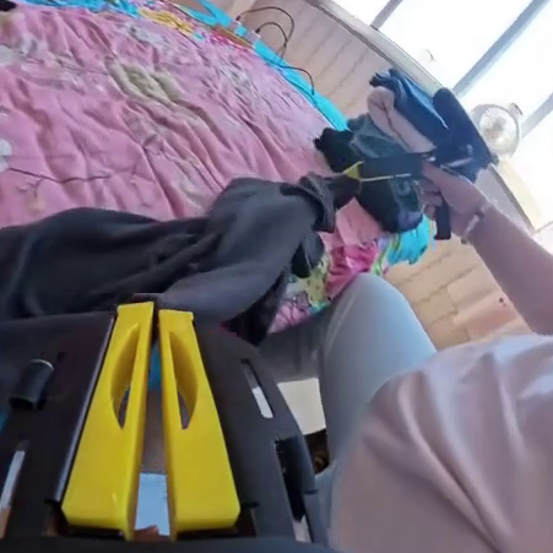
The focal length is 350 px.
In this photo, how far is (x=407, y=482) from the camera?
196 millimetres

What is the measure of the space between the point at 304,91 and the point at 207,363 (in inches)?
53.55

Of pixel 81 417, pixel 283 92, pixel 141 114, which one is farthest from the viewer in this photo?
pixel 283 92

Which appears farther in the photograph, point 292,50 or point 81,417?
point 292,50

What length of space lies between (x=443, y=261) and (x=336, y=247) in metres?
1.31

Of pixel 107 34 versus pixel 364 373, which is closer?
pixel 364 373

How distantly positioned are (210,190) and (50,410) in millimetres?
440

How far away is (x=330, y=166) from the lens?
85.8cm

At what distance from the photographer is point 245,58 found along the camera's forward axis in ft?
3.58

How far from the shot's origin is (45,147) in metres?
0.32

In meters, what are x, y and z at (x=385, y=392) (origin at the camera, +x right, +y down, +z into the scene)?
(0.089, 0.087, 0.264)

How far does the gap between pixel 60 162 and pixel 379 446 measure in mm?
415

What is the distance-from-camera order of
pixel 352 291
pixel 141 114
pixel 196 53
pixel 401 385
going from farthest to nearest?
pixel 196 53 > pixel 352 291 > pixel 141 114 > pixel 401 385

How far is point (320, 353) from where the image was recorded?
57.8cm

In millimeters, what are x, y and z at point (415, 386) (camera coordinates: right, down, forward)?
(106, 77, 246)

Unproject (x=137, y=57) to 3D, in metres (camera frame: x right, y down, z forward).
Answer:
(-0.257, -0.475, 0.614)

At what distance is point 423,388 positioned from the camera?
241mm

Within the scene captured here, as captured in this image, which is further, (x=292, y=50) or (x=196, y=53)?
(x=292, y=50)

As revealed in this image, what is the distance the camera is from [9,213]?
0.26 metres

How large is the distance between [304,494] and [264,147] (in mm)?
665

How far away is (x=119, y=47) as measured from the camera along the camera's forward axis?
59.1 cm

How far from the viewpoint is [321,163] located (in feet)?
2.74

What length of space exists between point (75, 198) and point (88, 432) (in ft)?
1.06
